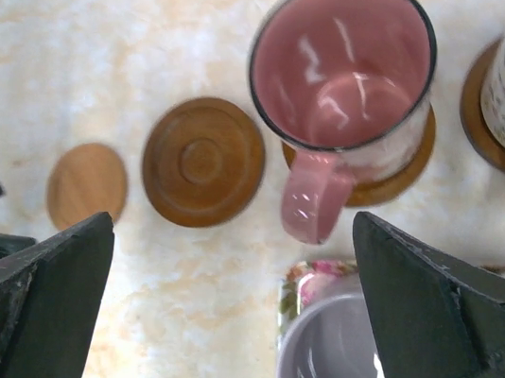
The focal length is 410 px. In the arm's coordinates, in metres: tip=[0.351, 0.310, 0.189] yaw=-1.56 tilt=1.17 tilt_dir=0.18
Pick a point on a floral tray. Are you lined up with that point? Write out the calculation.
Floral tray: pixel (312, 274)
Where the gripper would land if lowered vertically: (324, 248)
Offset right in the image ≈ -0.008 m
Offset up in the image ≈ -0.018 m
Image right, in the arm's axes = (cos(yaw), sin(yaw)) = (cos(-1.56), sin(-1.56)) = (0.011, -1.000)
Image up, in the arm's axes = (-sin(yaw), cos(yaw)) = (1.000, 0.011)
Move = offset right × image right + offset up × image up = -0.008 × (0.011, -1.000) + (-0.018) × (1.000, 0.011) = (-0.018, 0.008) m
Target = tip + move = (0.351, 0.310) + (-0.018, 0.008) = (0.333, 0.318) m
Distance to move = √((-0.018)² + 0.008²) = 0.01970 m
Lined up (within 0.02 m)? 0.01970 < 0.02, so yes
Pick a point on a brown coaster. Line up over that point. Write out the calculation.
Brown coaster: pixel (203, 152)
Where the gripper would land if lowered vertically: (324, 248)
Offset right in the image ≈ -0.093 m
Offset up in the image ≈ 0.080 m
Image right, in the arm's axes = (cos(yaw), sin(yaw)) = (cos(-1.56), sin(-1.56)) = (0.011, -1.000)
Image up, in the arm's axes = (-sin(yaw), cos(yaw)) = (1.000, 0.011)
Move = offset right × image right + offset up × image up = -0.093 × (0.011, -1.000) + 0.080 × (1.000, 0.011) = (0.079, 0.094) m
Target = tip + move = (0.351, 0.310) + (0.079, 0.094) = (0.430, 0.404) m
Distance to move = √(0.079² + 0.094²) = 0.123 m
Already lined up (within 0.02 m)? 0.123 ≥ 0.02, so no
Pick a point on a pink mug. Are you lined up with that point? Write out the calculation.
Pink mug: pixel (342, 55)
Where the gripper would land if lowered vertically: (324, 248)
Offset right in the image ≈ 0.030 m
Offset up in the image ≈ 0.121 m
Image right, in the arm's axes = (cos(yaw), sin(yaw)) = (cos(-1.56), sin(-1.56)) = (0.011, -1.000)
Image up, in the arm's axes = (-sin(yaw), cos(yaw)) = (1.000, 0.011)
Move = offset right × image right + offset up × image up = 0.030 × (0.011, -1.000) + 0.121 × (1.000, 0.011) = (0.121, -0.029) m
Target = tip + move = (0.351, 0.310) + (0.121, -0.029) = (0.472, 0.281) m
Distance to move = √(0.121² + (-0.029)²) = 0.124 m
Lined up (within 0.02 m)? 0.124 ≥ 0.02, so no
